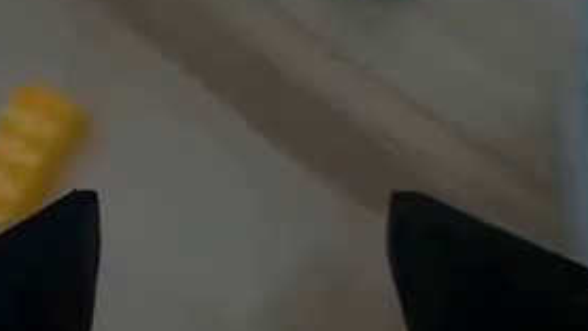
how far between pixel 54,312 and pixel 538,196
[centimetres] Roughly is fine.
24

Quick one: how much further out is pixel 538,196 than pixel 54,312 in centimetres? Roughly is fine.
21

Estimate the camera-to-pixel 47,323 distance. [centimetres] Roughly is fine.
8

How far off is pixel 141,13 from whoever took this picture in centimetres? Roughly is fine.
33

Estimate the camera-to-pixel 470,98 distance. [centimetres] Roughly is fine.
30

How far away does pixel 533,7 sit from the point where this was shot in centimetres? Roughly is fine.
31

